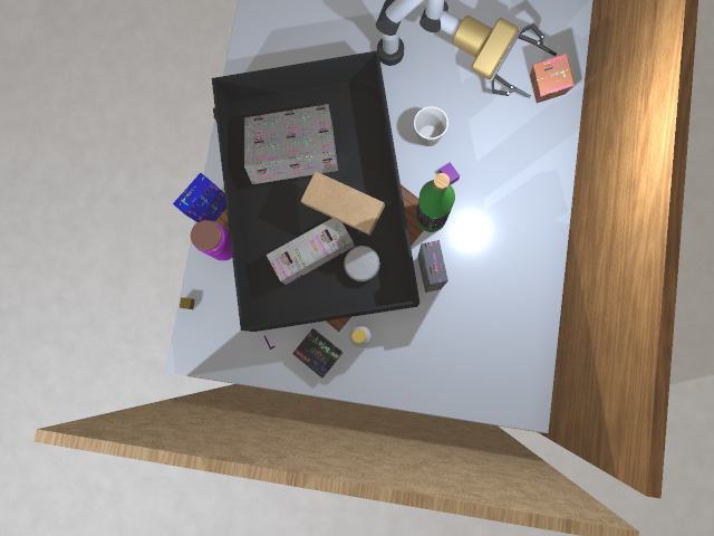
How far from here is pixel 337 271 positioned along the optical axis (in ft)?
4.446

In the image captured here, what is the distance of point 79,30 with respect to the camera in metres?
2.402

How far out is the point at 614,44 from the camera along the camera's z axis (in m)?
1.196

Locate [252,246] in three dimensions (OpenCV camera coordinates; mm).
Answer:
(-258, -54, 1378)

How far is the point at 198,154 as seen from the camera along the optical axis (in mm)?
2288

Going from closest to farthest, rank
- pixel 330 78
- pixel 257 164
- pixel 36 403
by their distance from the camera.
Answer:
pixel 257 164 < pixel 330 78 < pixel 36 403

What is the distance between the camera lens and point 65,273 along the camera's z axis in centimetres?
225.3

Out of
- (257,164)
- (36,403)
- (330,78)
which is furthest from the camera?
(36,403)

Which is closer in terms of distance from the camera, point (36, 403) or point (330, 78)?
point (330, 78)

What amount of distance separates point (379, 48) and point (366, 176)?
1.071ft

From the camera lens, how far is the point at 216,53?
2.347 metres

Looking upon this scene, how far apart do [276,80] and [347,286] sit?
0.533m

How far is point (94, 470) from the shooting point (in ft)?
7.000

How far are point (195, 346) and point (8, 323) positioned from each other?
1334 millimetres

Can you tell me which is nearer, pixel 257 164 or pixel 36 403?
pixel 257 164

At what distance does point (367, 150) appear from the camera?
1394mm

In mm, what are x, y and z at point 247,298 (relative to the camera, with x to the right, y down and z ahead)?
(-258, 72, 1308)

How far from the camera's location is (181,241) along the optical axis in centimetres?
224.0

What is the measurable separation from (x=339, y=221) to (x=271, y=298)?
254mm

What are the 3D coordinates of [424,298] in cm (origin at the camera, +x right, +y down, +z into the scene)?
(16.2, 7.4, 133.5)

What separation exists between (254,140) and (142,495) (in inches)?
59.56

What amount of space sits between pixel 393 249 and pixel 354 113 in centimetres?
36.4
